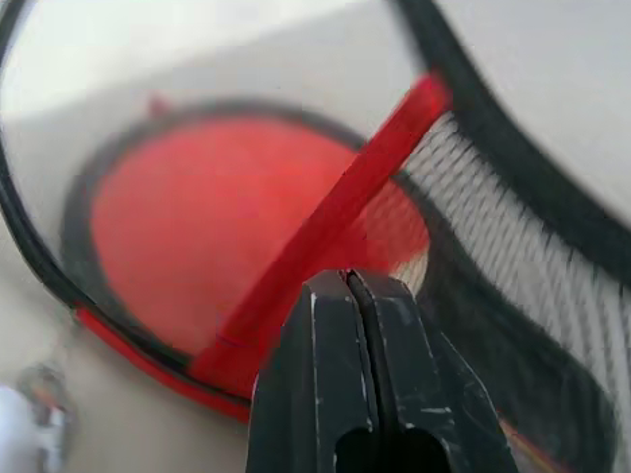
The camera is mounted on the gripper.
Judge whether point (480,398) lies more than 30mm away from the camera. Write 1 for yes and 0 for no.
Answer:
1
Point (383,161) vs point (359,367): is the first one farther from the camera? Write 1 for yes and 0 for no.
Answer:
1
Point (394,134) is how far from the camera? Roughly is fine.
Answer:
117mm.
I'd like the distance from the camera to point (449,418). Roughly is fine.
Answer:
61mm.
